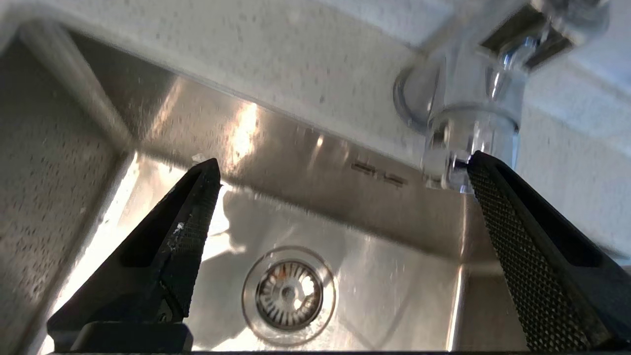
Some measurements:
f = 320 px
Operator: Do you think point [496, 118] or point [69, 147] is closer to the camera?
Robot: Point [496, 118] is the nearer one.
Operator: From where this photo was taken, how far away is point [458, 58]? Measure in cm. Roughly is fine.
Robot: It's 17 centimetres away.
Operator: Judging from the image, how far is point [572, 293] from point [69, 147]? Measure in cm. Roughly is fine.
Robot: About 32 centimetres apart.
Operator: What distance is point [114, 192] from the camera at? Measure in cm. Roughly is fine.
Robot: Around 34 centimetres.
